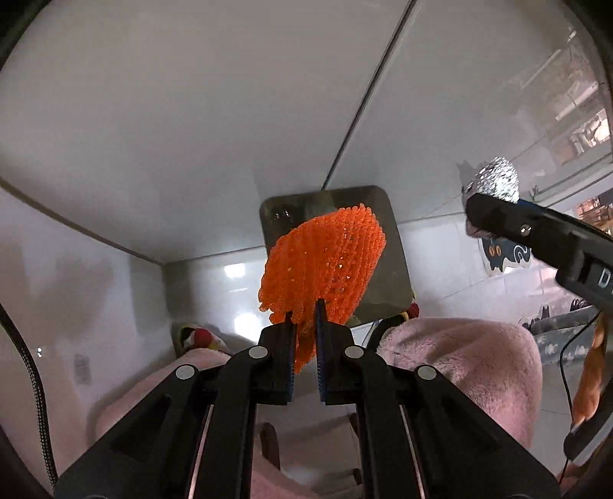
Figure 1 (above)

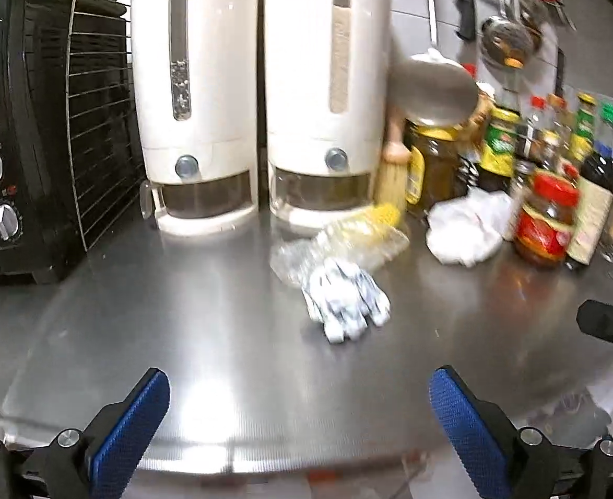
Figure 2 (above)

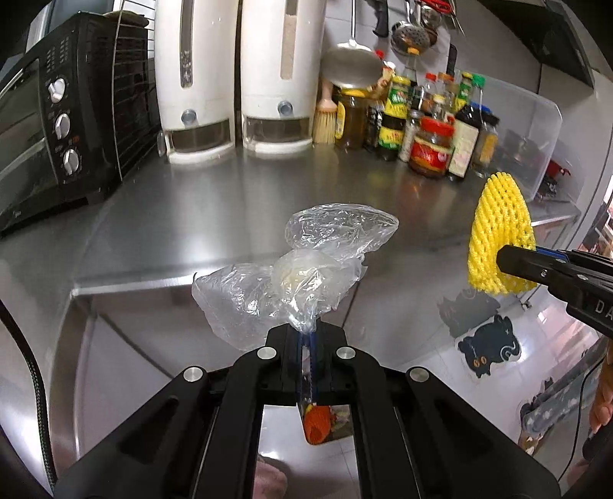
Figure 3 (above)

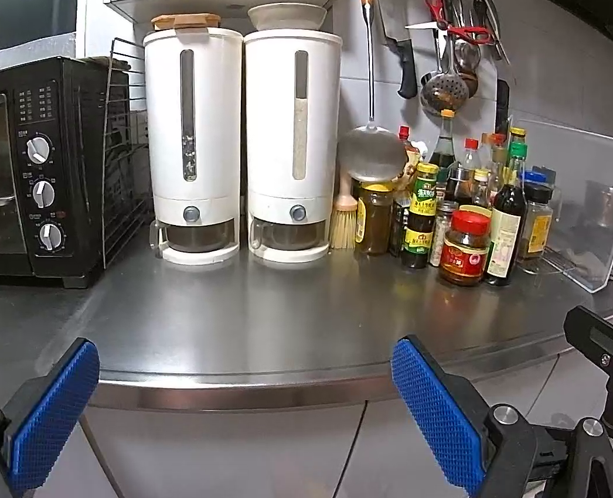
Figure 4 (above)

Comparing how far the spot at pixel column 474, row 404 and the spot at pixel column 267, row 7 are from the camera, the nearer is the spot at pixel column 474, row 404.
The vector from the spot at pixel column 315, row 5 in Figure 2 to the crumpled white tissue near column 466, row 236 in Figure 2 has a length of 305 millimetres.
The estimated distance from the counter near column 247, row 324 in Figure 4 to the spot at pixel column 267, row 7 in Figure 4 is 478 millimetres.
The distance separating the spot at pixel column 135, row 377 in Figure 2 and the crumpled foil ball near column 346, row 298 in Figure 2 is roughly 166 millimetres.
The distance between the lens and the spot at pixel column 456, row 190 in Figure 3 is 389 millimetres.
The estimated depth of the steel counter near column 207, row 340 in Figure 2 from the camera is 238 millimetres.
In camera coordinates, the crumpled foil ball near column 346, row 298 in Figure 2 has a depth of 224 millimetres.
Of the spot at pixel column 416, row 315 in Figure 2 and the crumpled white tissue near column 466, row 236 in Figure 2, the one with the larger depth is the crumpled white tissue near column 466, row 236 in Figure 2.
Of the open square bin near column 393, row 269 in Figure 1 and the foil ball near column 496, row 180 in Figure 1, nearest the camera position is the foil ball.
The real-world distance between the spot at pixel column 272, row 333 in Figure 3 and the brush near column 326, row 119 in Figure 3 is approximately 485 millimetres.
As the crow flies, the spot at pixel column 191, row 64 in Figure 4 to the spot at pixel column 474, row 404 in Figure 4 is 533 millimetres.
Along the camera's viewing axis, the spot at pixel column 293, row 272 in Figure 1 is 108 millimetres out.
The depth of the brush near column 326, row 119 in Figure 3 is 460 millimetres.
